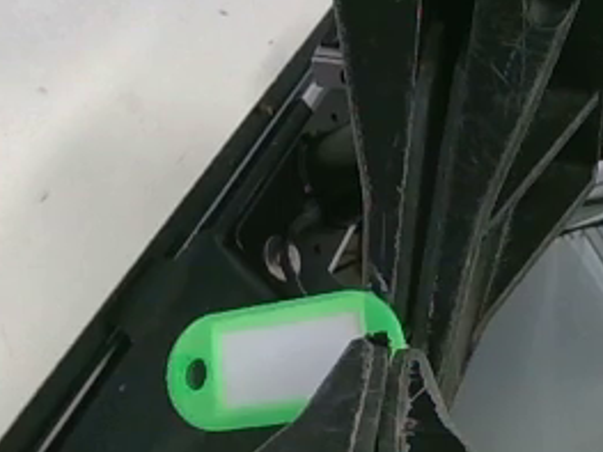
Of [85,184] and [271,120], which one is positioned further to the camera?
[271,120]

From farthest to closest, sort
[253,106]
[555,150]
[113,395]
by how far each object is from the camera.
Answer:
[253,106] → [113,395] → [555,150]

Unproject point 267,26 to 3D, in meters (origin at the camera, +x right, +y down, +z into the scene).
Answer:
(-0.022, -0.136, 0.630)

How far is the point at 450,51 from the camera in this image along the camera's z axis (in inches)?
6.45

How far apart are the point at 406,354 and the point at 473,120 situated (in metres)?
0.047

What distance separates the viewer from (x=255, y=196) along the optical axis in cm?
56.5

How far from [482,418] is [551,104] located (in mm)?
544

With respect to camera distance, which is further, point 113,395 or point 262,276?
point 262,276

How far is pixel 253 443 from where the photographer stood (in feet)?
1.671

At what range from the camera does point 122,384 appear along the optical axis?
0.463 metres

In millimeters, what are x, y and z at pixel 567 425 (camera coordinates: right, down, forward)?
(241, 181, 790)

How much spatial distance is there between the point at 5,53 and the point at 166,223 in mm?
119

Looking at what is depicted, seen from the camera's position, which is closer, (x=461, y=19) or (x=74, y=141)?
(x=461, y=19)

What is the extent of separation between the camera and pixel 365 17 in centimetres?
16.2

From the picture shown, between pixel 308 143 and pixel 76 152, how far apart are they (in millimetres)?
165

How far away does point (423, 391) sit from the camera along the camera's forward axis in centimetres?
11.7

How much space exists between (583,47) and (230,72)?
0.429 metres

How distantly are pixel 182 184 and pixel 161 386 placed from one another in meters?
0.120

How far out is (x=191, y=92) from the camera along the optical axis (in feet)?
1.834

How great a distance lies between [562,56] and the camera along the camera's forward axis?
181mm

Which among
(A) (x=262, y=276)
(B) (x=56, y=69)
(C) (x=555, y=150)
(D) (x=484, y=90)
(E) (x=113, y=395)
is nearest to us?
(D) (x=484, y=90)

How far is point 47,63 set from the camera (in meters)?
0.488

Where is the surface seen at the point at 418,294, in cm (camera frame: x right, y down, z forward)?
(2.1, 1.2, 16.2)
